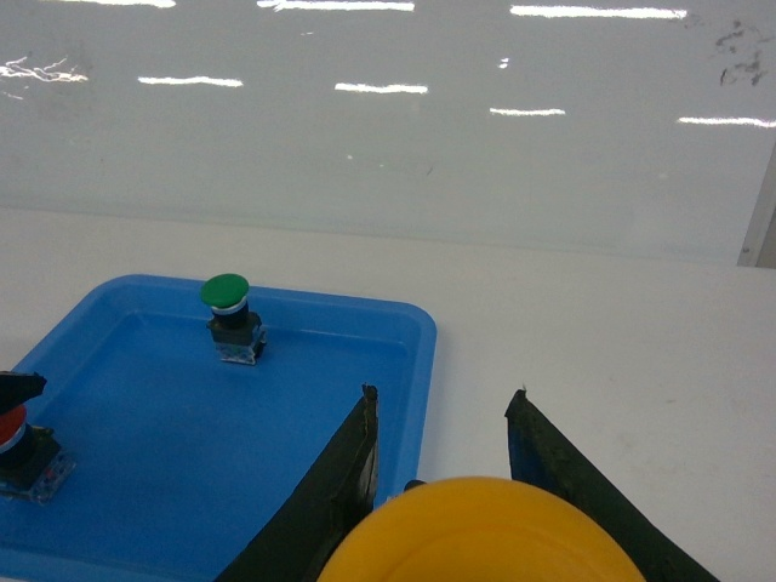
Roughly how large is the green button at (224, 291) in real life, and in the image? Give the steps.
Actual size ~ 3.6 cm
Endpoints: (200, 291), (246, 291)
Size in pixels = 246 - 200 = 46 px
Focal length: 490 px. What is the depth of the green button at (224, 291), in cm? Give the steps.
Depth = focal length * actual size / size in pixels = 490 * 3.6 / 46 = 38.3 cm
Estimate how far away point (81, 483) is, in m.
0.34
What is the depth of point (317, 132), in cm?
55.7
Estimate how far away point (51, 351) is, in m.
0.40
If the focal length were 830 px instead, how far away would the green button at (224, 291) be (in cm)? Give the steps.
Depth = focal length * actual size / size in pixels = 830 * 3.6 / 46 = 65.0 cm
